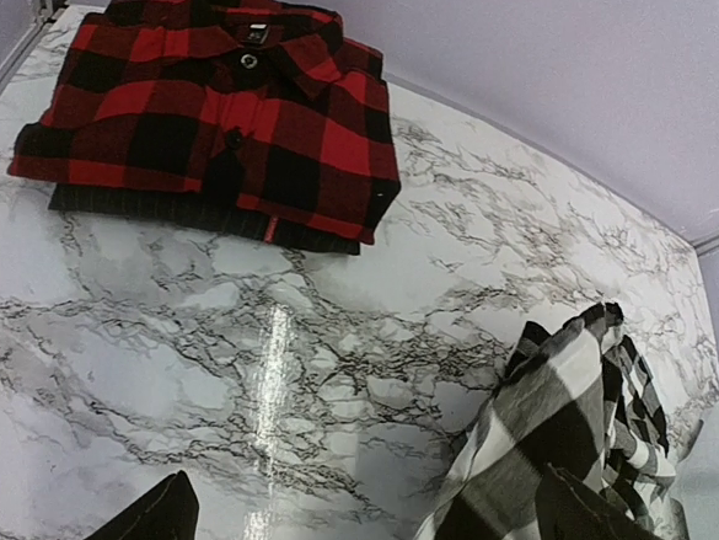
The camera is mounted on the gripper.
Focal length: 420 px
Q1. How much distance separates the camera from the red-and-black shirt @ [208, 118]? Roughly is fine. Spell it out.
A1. Nine inches

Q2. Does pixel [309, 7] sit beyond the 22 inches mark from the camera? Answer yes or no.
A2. No

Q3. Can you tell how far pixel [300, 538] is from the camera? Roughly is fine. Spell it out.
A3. Nine inches

